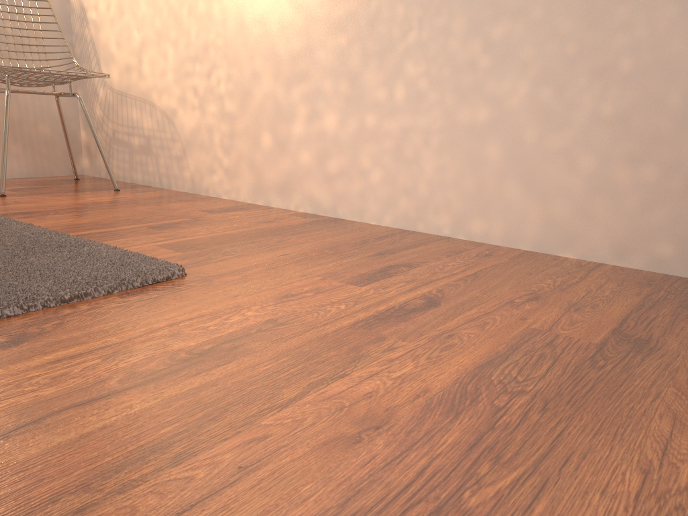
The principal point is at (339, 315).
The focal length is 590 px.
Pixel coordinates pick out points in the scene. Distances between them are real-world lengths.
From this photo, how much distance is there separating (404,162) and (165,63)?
1.24 metres

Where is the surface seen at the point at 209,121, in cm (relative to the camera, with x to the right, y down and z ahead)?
(-54, -80, 244)

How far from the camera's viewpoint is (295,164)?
222cm

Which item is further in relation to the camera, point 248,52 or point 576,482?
point 248,52

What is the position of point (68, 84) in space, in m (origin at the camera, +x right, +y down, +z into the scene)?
(-1.32, -1.12, 2.88)

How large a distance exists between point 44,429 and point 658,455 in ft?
2.31

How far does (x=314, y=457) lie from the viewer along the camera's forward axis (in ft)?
2.12

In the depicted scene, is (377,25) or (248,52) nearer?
(377,25)

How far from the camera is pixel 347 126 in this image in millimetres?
2052

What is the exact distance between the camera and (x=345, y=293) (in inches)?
49.3

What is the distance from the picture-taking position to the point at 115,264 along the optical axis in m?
1.30

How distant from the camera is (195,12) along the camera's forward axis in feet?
7.69

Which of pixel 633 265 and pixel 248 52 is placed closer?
pixel 633 265

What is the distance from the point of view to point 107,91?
279 centimetres

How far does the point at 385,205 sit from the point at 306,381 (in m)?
1.31

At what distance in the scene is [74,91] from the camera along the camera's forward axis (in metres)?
2.91

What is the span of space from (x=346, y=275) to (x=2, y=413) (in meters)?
0.83

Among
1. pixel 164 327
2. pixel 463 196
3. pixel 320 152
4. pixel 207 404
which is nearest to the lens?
pixel 207 404

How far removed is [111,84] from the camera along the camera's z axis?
276cm

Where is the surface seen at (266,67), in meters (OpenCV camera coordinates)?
(-0.27, -0.92, 2.20)

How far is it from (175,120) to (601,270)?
1.86 m

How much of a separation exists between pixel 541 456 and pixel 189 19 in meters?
2.32

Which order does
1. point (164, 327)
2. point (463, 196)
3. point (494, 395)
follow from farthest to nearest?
point (463, 196)
point (164, 327)
point (494, 395)
